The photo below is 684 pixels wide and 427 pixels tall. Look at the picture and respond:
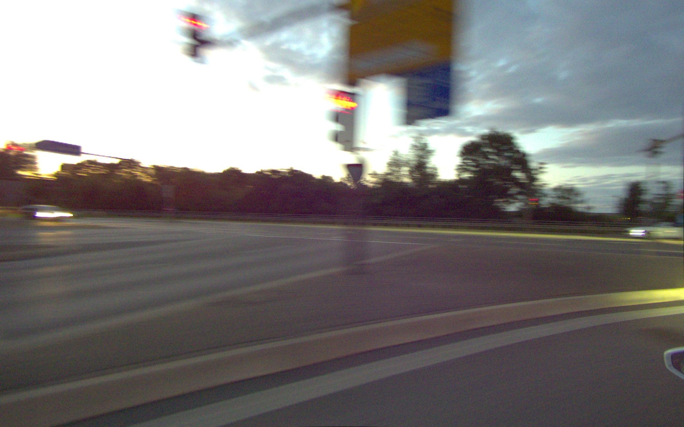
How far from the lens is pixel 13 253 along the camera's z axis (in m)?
10.6

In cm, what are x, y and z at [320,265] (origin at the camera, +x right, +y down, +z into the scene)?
(-66, 128, 939)

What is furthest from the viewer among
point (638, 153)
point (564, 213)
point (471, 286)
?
point (564, 213)

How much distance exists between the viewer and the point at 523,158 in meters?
38.9

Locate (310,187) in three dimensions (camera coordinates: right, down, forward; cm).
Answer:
(-487, -393, 5028)

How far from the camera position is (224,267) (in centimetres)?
895

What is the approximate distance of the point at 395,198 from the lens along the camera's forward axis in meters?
45.4

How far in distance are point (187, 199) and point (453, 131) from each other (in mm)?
61156

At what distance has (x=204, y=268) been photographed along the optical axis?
8802 millimetres

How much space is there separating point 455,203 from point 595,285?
1579 inches

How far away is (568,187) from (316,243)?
44529 mm

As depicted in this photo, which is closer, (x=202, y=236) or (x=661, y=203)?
(x=202, y=236)

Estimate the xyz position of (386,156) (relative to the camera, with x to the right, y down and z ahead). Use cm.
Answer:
(592, -807, 4957)

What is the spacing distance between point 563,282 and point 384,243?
9899mm

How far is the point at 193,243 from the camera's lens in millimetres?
15540

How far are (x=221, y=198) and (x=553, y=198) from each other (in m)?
48.4

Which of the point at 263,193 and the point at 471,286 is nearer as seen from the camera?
the point at 471,286

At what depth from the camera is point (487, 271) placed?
7.90m

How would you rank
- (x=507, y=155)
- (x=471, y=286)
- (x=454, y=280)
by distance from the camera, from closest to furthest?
(x=471, y=286) → (x=454, y=280) → (x=507, y=155)

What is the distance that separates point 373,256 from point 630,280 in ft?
21.7

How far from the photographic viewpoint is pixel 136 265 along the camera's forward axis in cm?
924

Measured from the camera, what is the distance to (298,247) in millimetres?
14123

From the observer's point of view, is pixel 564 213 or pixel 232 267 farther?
pixel 564 213
